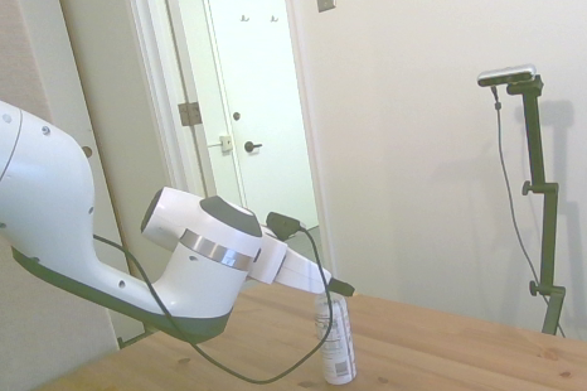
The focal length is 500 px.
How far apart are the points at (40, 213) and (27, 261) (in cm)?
6.4
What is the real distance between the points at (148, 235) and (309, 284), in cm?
22.7
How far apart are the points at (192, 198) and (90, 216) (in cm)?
18.6
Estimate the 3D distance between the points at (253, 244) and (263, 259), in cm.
7.9
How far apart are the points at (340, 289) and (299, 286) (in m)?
0.135
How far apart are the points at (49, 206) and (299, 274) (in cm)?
33.3
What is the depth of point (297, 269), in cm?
69.9
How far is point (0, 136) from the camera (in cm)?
41.4
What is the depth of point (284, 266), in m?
0.700
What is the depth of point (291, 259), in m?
0.699
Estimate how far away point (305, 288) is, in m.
0.706
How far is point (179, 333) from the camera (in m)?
0.590
